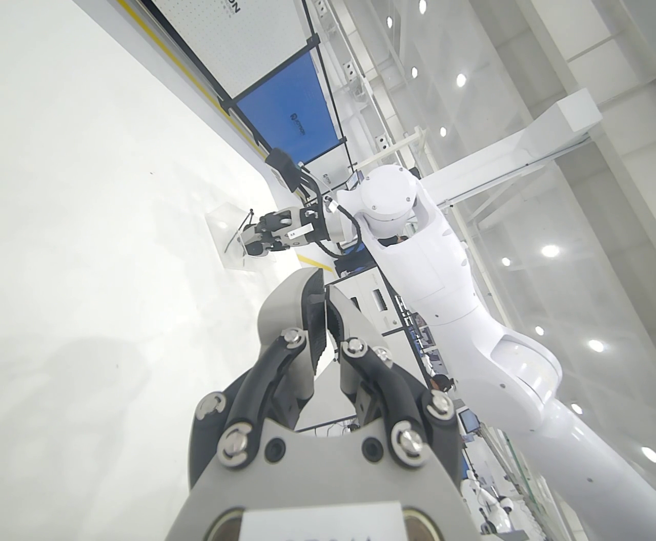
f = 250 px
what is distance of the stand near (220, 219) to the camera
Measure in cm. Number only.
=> 39.0
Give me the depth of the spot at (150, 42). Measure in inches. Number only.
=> 48.1
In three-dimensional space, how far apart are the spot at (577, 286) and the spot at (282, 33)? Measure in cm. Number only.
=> 423.5
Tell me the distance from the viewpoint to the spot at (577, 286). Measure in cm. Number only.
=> 291.6
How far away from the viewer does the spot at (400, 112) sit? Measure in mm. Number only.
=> 4601
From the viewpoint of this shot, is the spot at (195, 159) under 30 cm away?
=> nope
